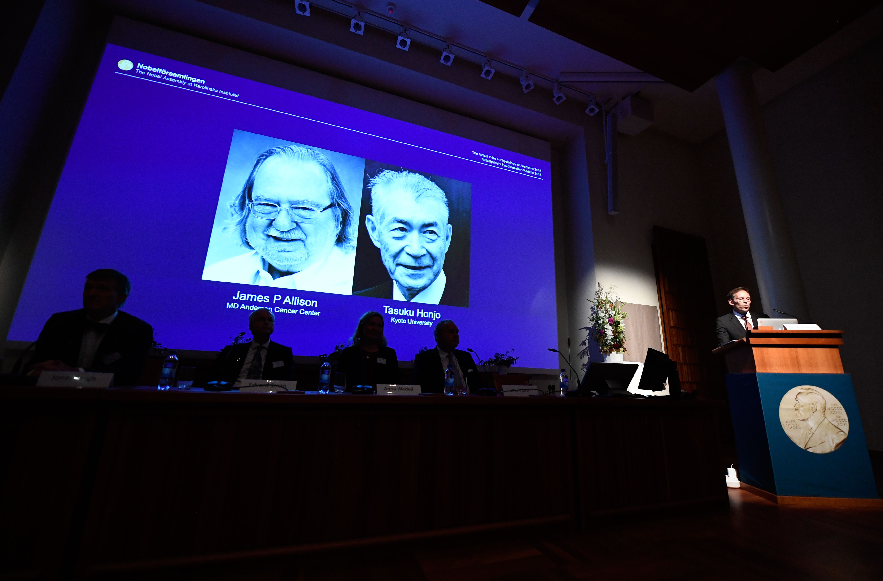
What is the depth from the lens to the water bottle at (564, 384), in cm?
244.9
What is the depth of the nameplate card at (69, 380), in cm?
130.6
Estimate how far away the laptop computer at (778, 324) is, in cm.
272.5
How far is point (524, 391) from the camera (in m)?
2.059
